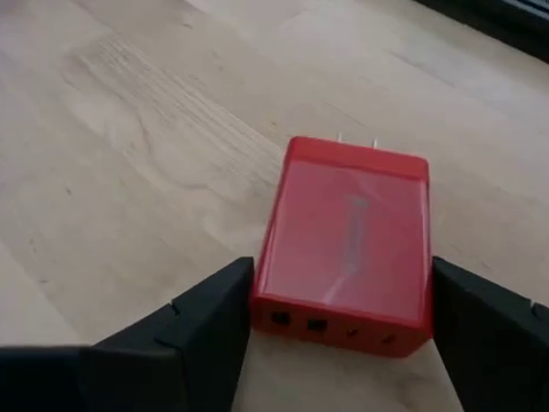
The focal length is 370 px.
> How far from the camera would you say the red block at pixel (347, 245) is?
Options: 4 centimetres | 10 centimetres
10 centimetres
> Let me know the depth of the surface at (175, 60).
Options: 34 centimetres | 18 centimetres
18 centimetres
> How far into the scene is the surface at (440, 206), counting from the camera?
Options: 9 centimetres | 14 centimetres
14 centimetres
> From where the camera stands, is the surface at (399, 387) or the surface at (166, 61) closer?
Options: the surface at (399, 387) | the surface at (166, 61)
the surface at (399, 387)
> Give the depth of the surface at (305, 103) relative to the camera.
Options: 7 centimetres | 11 centimetres | 17 centimetres
17 centimetres
> Could you estimate how far the surface at (323, 142) is from the camera?
Options: 12 centimetres | 17 centimetres
12 centimetres
> What depth does the camera see the surface at (25, 133) at?
Options: 22 centimetres | 15 centimetres
15 centimetres
